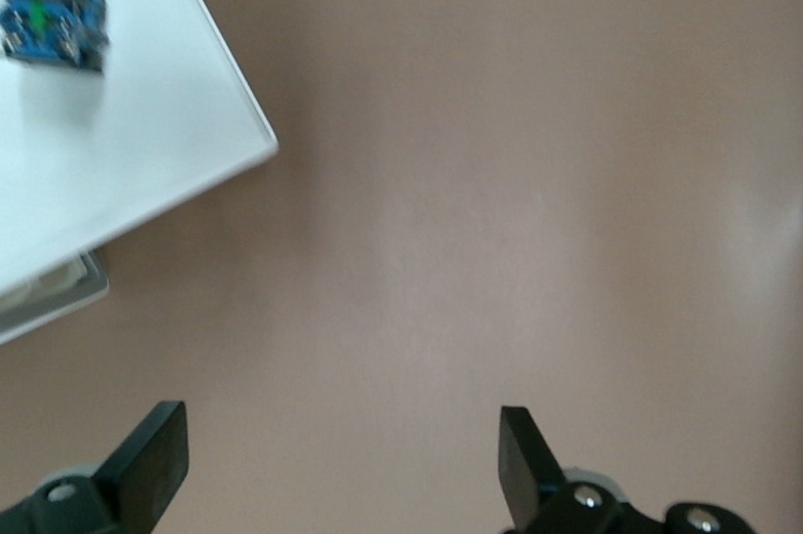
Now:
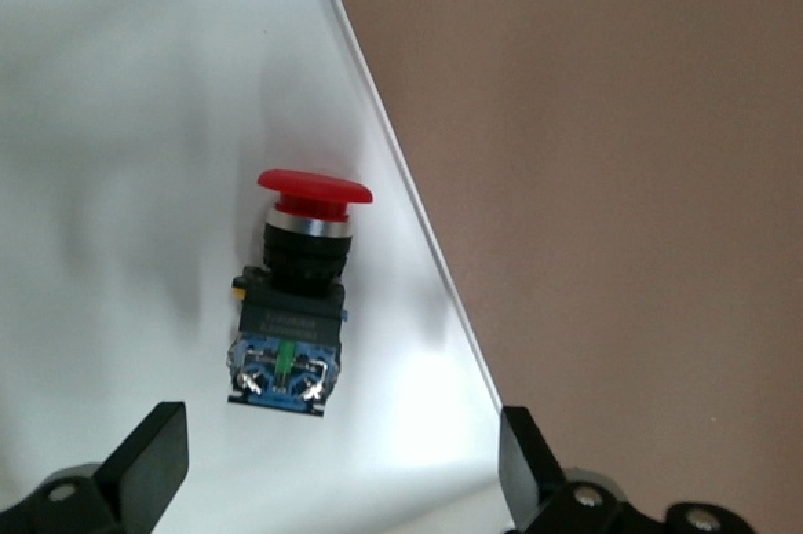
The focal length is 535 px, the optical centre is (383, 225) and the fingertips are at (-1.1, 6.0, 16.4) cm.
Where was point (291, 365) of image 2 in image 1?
[43, 23]
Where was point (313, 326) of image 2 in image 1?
out of view
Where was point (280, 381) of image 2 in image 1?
[35, 38]
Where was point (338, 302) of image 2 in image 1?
out of view
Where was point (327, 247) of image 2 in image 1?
out of view
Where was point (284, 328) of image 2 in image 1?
out of view
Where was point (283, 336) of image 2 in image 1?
out of view
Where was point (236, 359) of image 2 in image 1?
out of view
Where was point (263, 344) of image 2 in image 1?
[15, 4]
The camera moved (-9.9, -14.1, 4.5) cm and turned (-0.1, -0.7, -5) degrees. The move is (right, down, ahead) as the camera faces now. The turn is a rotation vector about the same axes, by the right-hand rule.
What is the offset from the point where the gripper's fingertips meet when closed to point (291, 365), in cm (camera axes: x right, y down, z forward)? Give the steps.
Same point in image 1: (43, 23)
Lens distortion: small
With the camera's turn undone = (43, 23) rotated by (0.1, 0.7, 5) degrees = (71, -5)
Shift in y = -5 - 365 = -370 px
Pixels from centre = -5 - 225 = -230 px
Depth = (focal length · move down - pixels from centre · move ahead) / shift = (535 · (-14.1) - (-230) · 4.5) / (-370) = (-7543.5 - (-1035)) / (-370) = -6508.5 / (-370) = 17.6 cm
Right of the camera = (x - centre x) · depth / focal length = (291 - 383) · 17.6 / 535 = -3.0 cm
Down from the camera = (y - centre y) · depth / focal length = (365 - 225) · 17.6 / 535 = 4.6 cm
Offset = (right, down, depth) - fingertips = (-3.0, 4.6, 17.6) - (-1.1, 6.0, 16.4) = (-1.9, -1.4, 1.2) cm
Is that point where the fingertips would close? maybe
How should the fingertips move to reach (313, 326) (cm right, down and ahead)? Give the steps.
Same point in image 1: out of view, so can't triangulate
Depth by eye ≈ 17.1 cm
Right of the camera = (x - centre x) · depth / focal length = (313 - 383) · 17.1 / 535 = -2.2 cm
Down from the camera = (y - centre y) · depth / focal length = (326 - 225) · 17.1 / 535 = 3.2 cm
Offset = (right, down, depth) - fingertips = (-2.2, 3.2, 17.1) - (-1.1, 6.0, 16.4) = (-1.1, -2.8, 0.7) cm
Is that point where the fingertips would close? no
